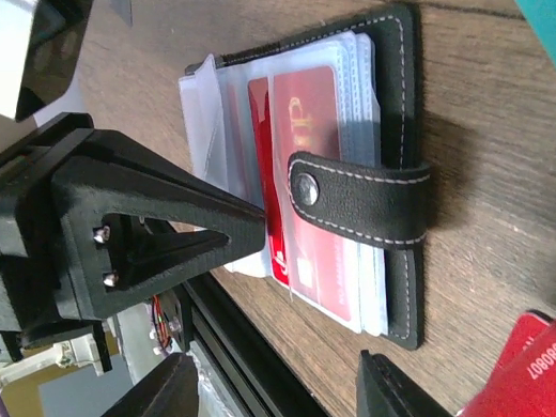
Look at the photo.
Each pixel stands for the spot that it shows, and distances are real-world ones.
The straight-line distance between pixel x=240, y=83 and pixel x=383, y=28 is 72 millimetres.
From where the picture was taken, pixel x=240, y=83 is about 173 millimetres away.
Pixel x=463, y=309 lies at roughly 119 millimetres from the camera.
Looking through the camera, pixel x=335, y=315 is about 153 millimetres away.
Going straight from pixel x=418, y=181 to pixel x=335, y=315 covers 67 millimetres.
